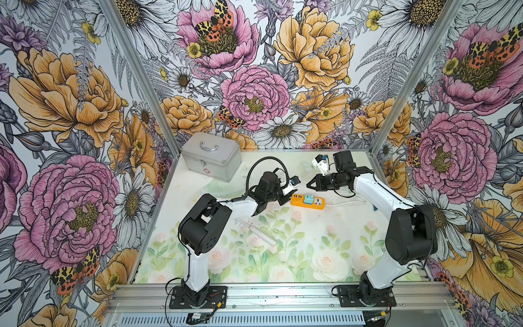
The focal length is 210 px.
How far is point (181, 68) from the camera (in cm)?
90.3
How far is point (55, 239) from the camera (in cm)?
55.3
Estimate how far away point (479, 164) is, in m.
0.65
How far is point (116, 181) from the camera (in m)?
0.78
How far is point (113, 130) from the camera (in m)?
0.76
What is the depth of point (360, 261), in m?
0.84
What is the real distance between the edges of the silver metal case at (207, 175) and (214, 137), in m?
0.21
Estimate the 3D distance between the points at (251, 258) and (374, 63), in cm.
97.7
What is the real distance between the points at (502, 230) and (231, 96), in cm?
108.2
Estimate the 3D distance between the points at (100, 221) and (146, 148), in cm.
38.5
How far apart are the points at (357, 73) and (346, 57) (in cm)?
9.4
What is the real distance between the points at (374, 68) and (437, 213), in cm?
65.6
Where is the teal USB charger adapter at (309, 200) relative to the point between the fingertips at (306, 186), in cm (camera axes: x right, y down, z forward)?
2.1, 6.5, 5.2
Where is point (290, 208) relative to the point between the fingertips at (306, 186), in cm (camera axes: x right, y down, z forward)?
-6.1, 11.4, 9.7
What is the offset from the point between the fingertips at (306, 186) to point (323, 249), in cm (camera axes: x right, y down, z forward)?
6.6, 26.3, -2.4
